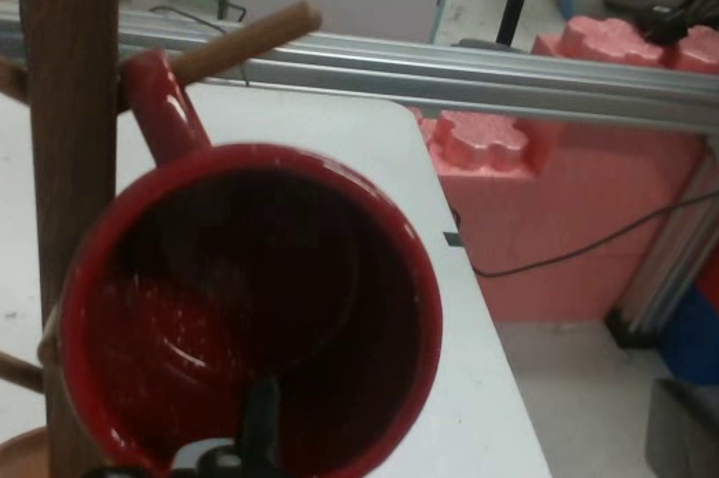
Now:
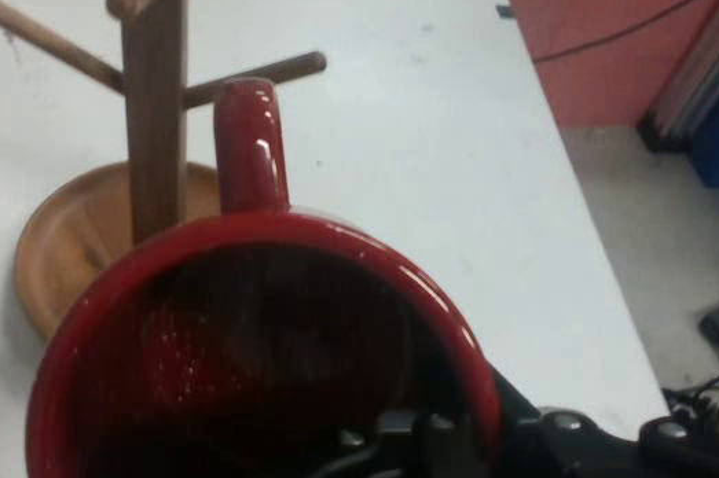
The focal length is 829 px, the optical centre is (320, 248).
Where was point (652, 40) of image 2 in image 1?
[612, 240]
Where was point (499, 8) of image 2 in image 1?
[447, 235]
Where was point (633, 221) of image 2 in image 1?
[609, 421]
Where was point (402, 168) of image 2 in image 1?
hidden
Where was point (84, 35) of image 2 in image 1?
[20, 280]
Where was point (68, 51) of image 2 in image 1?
out of view
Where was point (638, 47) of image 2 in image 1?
[599, 246]
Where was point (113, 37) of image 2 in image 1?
hidden
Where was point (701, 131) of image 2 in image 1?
[669, 326]
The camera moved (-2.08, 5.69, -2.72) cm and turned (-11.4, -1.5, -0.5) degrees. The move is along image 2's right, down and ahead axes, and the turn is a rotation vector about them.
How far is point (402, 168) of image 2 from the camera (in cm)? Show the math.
Same point in image 1: hidden, so can't triangulate
Estimated depth ~ 54.3 cm
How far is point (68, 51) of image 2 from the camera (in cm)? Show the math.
Same point in image 1: out of view, so can't triangulate
Estimated depth ~ 33.3 cm
